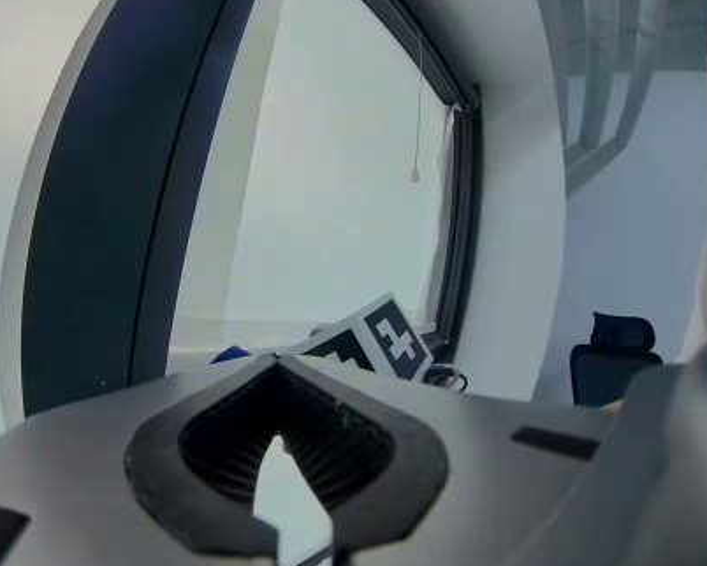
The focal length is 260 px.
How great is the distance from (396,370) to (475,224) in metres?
0.776

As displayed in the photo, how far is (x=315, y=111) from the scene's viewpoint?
1.181 ft

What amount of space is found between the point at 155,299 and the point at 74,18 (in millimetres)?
282

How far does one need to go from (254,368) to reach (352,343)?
0.271ft

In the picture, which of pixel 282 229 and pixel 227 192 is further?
pixel 282 229

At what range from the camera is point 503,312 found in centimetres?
80.7

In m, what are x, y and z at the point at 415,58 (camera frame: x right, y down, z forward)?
(0.202, -0.561, 0.556)

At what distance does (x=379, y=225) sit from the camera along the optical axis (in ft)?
1.823

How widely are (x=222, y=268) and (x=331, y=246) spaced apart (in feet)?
0.661

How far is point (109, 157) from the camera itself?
10.3 centimetres

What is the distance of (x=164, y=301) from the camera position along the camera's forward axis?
7.02 inches

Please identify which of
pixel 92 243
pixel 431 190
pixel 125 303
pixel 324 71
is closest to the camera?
pixel 92 243

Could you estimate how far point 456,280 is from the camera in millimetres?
822

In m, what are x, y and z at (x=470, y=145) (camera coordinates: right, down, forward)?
(0.395, -0.414, 0.782)

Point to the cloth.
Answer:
(229, 352)

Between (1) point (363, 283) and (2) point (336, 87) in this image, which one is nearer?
(2) point (336, 87)

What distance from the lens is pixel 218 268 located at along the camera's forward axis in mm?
294

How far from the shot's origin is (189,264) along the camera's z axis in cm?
26.2
